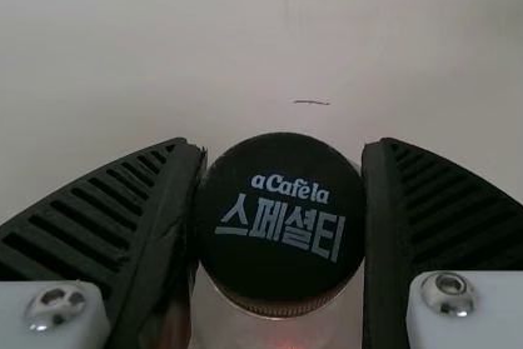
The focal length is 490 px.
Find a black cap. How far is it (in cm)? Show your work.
Pixel: (282, 203)
Opposite edges: (279, 133), (279, 315)
Size in the image = 315 − 133 = 182 px
True size ≈ 4.0 cm
Distance = focal length × true size / size in the image = 490 × 4.0 / 182 = 10.8 cm
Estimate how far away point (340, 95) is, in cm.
32.5
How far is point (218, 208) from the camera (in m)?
0.106
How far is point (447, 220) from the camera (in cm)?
9.1
